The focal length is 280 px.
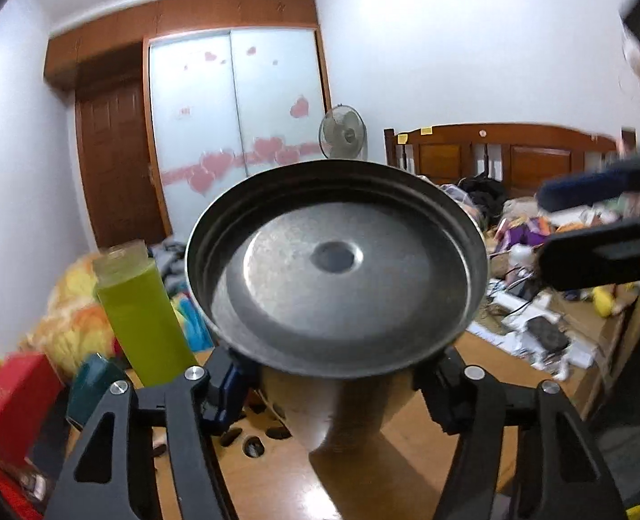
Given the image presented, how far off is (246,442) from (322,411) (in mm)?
193

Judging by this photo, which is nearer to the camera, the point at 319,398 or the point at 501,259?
the point at 319,398

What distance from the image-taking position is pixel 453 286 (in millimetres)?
95

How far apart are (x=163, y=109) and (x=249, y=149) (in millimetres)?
818

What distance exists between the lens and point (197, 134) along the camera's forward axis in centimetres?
186.7

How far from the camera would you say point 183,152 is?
1870mm

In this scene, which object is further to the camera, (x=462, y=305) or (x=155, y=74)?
(x=155, y=74)

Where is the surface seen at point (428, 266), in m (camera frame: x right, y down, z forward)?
(0.043, 0.003, 0.105)

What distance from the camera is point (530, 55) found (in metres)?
0.65

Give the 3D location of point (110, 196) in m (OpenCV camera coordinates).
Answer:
(-2.093, -0.596, 2.106)

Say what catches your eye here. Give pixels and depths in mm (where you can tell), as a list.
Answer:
- wooden table (289, 488)
- dark metal cup (335, 267): 109 mm
- green bottle (141, 312): 182 mm

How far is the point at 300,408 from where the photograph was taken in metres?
0.07

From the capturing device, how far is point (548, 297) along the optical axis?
0.48m

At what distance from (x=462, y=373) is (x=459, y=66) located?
4.968ft

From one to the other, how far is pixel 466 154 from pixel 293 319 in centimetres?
141.7

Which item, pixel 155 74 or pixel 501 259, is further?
pixel 155 74

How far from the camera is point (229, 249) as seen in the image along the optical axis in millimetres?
114

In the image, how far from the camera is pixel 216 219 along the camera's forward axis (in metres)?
0.11
